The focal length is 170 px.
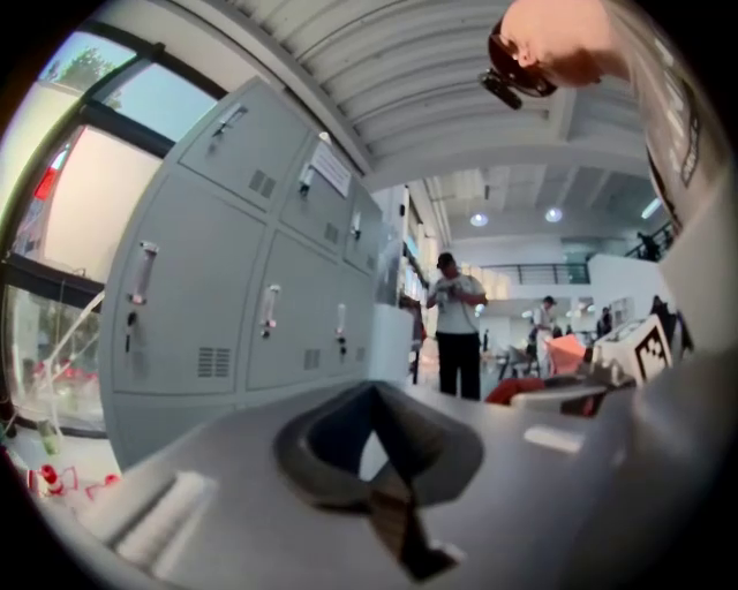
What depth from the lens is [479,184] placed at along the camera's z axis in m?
4.082

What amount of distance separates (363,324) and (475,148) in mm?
1715

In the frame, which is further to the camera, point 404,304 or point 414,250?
point 414,250

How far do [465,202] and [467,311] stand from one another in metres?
5.406

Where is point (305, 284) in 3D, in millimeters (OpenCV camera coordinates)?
(-201, -35, 517)

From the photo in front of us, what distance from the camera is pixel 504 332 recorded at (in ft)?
17.911

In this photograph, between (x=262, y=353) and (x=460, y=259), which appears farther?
(x=460, y=259)

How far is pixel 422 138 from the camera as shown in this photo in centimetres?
131.3

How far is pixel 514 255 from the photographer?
216.60 inches

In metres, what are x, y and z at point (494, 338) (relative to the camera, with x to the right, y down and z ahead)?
(4.500, 1.560, 5.459)

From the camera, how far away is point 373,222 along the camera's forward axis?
901 millimetres

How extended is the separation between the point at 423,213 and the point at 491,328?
4.830 m

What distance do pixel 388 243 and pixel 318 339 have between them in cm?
84.7

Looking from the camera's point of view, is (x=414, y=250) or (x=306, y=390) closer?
(x=306, y=390)

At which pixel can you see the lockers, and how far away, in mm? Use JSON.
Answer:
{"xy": [254, 310], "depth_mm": 375}

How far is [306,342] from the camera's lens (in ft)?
1.684

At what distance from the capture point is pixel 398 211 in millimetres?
2548

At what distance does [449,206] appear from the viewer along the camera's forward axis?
5.421 metres
